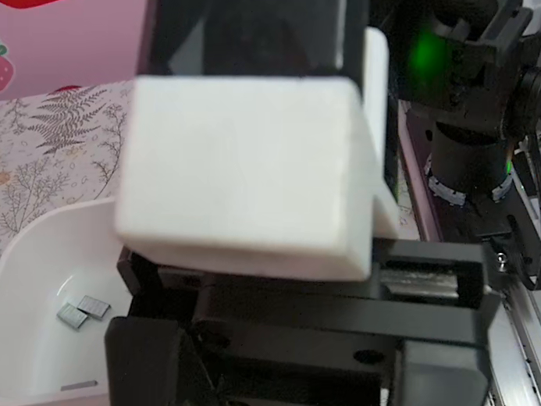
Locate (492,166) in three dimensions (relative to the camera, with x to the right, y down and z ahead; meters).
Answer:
(0.176, -0.026, 0.420)

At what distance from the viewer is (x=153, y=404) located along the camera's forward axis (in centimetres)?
12.5

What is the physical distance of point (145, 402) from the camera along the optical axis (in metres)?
0.126

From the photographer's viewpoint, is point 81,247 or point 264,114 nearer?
point 264,114

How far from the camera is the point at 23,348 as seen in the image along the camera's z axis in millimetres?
404

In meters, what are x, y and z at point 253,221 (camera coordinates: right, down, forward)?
(-0.002, 0.002, 0.064)

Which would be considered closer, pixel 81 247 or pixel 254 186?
pixel 254 186

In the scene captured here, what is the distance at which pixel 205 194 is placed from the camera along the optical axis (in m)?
0.066

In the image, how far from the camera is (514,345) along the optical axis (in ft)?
1.209

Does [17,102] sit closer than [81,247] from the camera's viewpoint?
No

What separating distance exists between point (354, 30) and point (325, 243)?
25 millimetres

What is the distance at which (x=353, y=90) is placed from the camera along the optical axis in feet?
0.206

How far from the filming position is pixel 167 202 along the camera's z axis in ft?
0.220

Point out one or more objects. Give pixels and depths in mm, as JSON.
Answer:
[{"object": "white tray", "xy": [19, 279], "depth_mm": 416}]

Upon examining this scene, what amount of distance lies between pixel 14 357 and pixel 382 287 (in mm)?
353

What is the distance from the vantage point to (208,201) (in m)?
0.066

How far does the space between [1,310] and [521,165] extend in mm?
443

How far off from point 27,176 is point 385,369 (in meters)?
0.545
